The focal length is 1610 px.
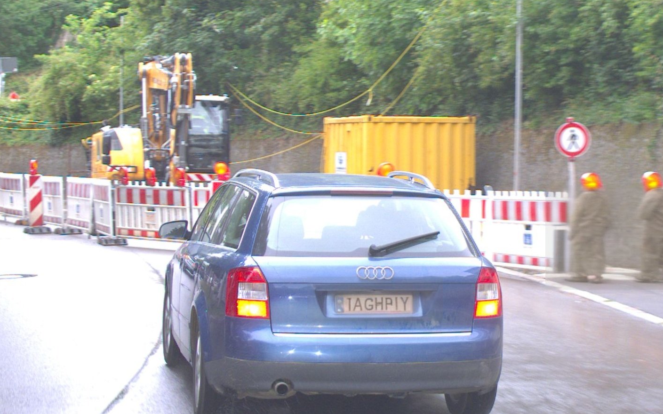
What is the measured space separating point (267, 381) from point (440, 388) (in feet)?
2.86

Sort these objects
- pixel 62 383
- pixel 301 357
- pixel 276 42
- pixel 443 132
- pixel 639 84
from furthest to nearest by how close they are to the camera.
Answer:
pixel 276 42
pixel 443 132
pixel 639 84
pixel 62 383
pixel 301 357

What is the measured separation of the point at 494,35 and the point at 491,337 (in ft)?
72.7

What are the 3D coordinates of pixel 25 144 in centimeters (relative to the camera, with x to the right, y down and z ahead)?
(-1135, -229, 6001)

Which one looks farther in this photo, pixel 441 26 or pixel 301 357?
pixel 441 26

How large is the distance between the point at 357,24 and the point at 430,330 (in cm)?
3168

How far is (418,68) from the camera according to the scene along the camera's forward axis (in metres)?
35.5

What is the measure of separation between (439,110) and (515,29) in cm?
578

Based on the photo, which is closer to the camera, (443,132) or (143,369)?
(143,369)

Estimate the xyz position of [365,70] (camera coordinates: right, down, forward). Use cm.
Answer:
(86, -339, 4011)

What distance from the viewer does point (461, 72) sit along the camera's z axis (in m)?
31.9

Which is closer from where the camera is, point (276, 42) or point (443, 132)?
point (443, 132)

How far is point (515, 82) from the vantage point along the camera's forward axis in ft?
98.2

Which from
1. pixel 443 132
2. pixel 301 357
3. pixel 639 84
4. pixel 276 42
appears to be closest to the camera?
pixel 301 357

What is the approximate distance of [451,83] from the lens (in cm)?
3212

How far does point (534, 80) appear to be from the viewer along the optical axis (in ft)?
91.6

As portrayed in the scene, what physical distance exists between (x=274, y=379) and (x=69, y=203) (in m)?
25.1

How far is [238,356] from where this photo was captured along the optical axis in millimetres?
8198

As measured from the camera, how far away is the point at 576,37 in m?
27.2

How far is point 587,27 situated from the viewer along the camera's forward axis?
26.4 metres

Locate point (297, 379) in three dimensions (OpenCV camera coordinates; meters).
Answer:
(-0.17, 0.85, 8.00)

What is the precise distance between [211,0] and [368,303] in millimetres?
41718

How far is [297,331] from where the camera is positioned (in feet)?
26.2
